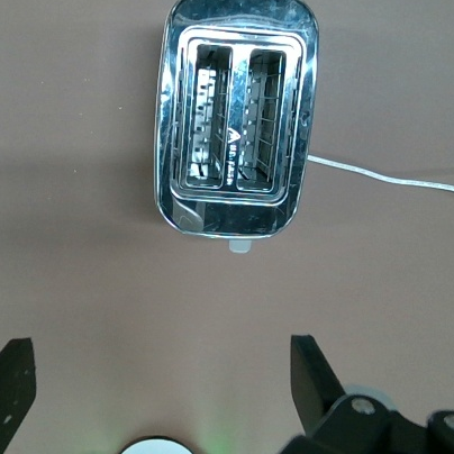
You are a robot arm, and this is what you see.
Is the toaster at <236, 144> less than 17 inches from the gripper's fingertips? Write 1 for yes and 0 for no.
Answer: 1
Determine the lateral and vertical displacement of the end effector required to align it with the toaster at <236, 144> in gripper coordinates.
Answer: 2.3 inches to the right, then 2.7 inches up
